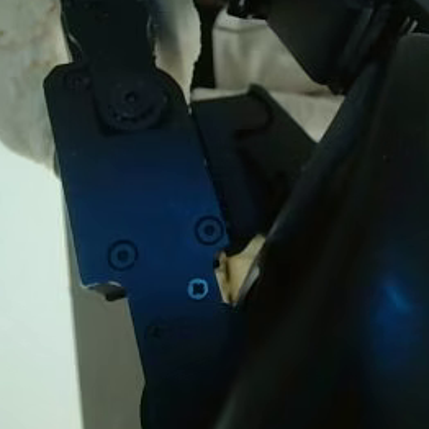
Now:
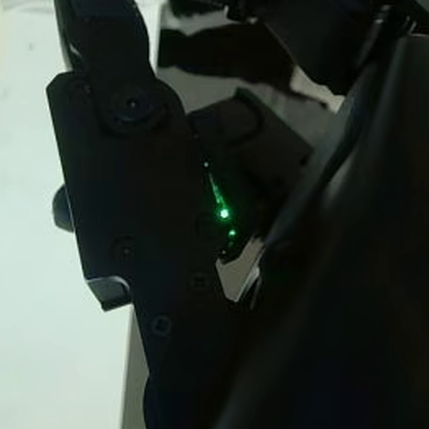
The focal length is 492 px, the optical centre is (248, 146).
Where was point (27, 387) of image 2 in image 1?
out of view
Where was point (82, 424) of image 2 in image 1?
out of view
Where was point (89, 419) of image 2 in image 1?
out of view
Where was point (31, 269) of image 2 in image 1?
out of view
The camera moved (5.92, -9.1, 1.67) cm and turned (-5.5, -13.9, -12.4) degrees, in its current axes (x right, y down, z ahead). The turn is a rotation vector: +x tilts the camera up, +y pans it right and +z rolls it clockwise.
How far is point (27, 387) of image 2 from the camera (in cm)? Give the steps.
Match in image 1: out of view, so can't triangulate
Estimated depth ≈ 54.4 cm
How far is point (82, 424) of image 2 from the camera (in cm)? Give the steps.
Match in image 1: out of view, so can't triangulate
Estimated depth ≈ 63.9 cm
